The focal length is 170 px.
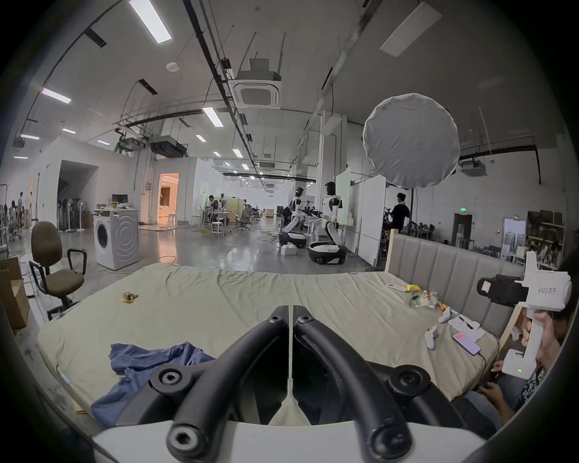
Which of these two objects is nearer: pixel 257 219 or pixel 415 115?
pixel 415 115

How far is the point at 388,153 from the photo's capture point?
118.7 centimetres

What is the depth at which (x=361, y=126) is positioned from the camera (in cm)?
636.8

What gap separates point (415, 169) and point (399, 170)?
0.141m

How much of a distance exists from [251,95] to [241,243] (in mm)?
3644

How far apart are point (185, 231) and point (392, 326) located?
6.332m

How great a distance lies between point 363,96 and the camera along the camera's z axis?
4.242m

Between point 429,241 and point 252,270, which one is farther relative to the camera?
point 252,270

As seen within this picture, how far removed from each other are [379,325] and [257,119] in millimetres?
8536

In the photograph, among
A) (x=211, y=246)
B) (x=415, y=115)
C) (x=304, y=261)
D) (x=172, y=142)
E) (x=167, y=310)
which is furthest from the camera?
(x=172, y=142)

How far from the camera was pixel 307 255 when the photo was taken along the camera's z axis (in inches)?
147.59

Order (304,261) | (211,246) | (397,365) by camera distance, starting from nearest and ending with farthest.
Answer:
1. (397,365)
2. (304,261)
3. (211,246)

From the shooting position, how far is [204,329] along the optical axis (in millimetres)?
527

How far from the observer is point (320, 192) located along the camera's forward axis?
6057 mm

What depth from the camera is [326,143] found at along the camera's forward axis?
617.3cm

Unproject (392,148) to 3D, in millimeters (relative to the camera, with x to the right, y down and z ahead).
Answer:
(838, -680, 1133)

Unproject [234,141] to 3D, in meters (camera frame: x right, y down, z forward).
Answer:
(-2.563, -4.244, 7.042)

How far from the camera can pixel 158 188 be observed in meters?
6.116

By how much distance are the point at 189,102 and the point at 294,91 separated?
407.9 centimetres

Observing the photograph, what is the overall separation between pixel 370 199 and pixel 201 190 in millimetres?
6813

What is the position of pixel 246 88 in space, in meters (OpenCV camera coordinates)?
(-0.832, -2.762, 2.485)

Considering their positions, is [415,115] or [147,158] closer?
[415,115]

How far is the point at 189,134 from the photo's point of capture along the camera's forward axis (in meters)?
6.504
